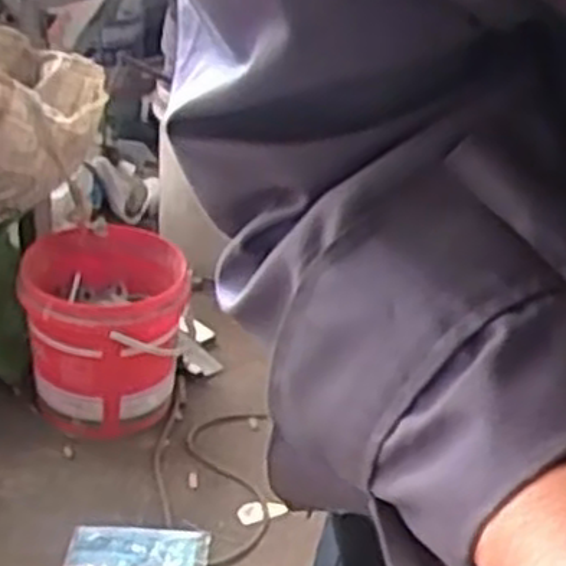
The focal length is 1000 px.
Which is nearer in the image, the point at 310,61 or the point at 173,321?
the point at 310,61

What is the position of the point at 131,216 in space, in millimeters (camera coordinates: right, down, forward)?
(-349, -152, 2315)

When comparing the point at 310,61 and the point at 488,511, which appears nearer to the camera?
the point at 488,511

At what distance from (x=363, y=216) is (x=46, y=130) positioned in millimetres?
1270

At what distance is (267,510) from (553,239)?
50.70 inches

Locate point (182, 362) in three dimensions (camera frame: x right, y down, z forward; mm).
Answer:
(-186, 146, 1834)

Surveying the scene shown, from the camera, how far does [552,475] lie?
0.251 meters

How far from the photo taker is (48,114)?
4.900 feet

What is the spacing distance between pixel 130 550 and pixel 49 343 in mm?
376

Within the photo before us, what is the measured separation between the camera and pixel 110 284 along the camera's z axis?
1728 mm

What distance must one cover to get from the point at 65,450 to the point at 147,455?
0.140 metres

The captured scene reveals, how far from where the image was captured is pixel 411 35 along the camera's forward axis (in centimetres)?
31.3

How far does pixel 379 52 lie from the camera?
1.032 ft

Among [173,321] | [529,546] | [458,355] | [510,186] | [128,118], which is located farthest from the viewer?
[128,118]

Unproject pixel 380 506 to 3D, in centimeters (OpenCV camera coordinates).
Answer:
(3.0, 6.9, 30.7)

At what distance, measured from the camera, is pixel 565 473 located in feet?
0.824

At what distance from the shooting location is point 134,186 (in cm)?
240.7

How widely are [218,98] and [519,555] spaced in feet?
0.544

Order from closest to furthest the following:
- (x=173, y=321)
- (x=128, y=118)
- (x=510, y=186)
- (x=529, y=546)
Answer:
1. (x=529, y=546)
2. (x=510, y=186)
3. (x=173, y=321)
4. (x=128, y=118)

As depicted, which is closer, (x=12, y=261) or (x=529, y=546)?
(x=529, y=546)

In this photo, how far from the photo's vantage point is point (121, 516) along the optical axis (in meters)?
1.519

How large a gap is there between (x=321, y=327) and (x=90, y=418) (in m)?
1.421

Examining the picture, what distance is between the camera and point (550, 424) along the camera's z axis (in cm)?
26.2
